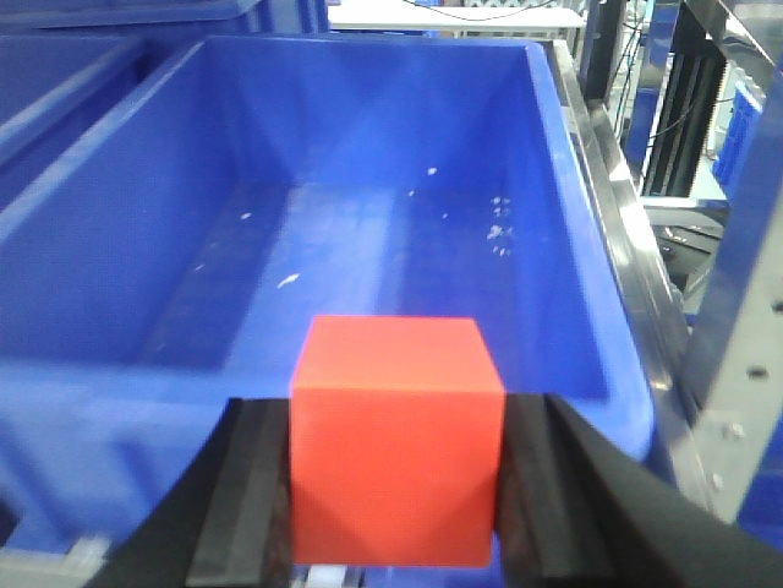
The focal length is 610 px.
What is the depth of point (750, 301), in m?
0.366
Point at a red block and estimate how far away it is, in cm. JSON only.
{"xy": [398, 403], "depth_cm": 9.6}
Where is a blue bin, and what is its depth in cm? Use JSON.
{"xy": [93, 66], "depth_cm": 55.6}
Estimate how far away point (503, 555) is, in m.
0.103
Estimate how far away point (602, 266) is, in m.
0.330
